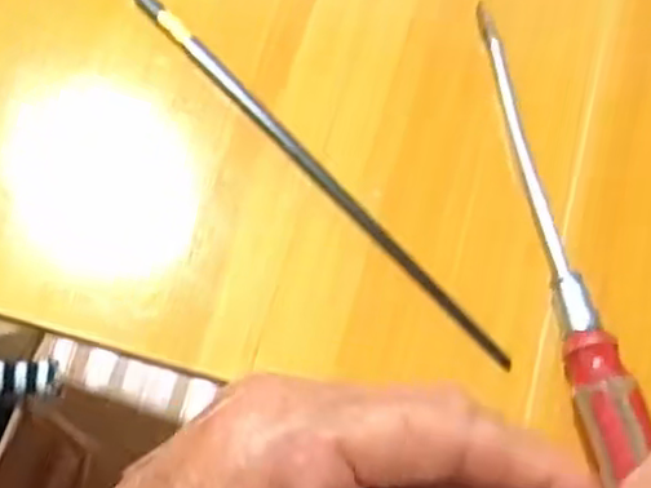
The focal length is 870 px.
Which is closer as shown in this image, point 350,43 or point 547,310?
point 547,310

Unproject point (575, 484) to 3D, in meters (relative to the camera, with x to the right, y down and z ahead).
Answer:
(0.053, 0.052, 0.188)

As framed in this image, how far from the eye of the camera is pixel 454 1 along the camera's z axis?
1.341ft

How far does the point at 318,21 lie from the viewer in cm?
40.7

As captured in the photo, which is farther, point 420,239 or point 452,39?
point 452,39

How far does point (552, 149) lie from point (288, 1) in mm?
140

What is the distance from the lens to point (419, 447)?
182mm

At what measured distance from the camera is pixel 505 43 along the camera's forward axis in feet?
1.315

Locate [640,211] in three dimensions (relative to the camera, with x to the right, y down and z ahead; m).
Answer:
(0.132, -0.014, 0.369)

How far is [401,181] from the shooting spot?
0.376m

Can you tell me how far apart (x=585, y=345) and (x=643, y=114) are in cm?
12.3

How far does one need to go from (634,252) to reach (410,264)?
3.65 inches

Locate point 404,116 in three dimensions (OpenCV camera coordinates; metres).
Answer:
(0.035, -0.056, 0.389)

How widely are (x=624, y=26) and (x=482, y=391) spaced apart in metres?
0.189

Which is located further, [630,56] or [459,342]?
[630,56]

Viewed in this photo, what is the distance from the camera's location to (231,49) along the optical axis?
399mm

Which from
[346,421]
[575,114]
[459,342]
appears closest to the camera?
[346,421]

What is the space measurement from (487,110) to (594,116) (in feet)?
0.155

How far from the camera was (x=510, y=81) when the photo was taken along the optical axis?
0.390 metres

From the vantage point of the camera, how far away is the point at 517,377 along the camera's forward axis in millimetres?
339

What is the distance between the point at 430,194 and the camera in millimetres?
373

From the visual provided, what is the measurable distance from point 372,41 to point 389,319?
0.135 meters

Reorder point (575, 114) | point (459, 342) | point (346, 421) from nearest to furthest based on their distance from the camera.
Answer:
point (346, 421)
point (459, 342)
point (575, 114)
